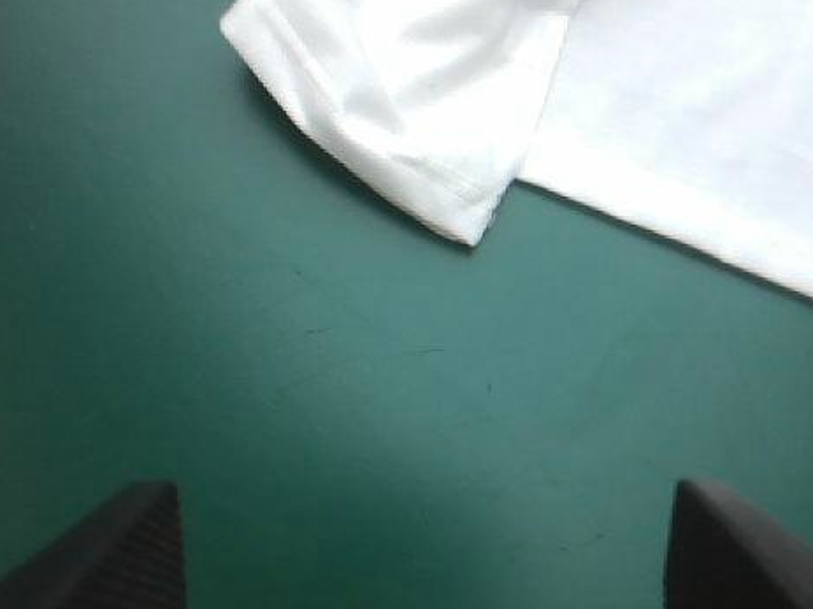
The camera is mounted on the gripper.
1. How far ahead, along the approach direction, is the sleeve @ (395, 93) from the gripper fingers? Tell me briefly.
0.23 meters more.
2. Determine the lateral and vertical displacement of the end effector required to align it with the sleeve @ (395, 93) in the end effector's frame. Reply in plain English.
0.01 meters left and 0.03 meters up in the gripper's own frame.
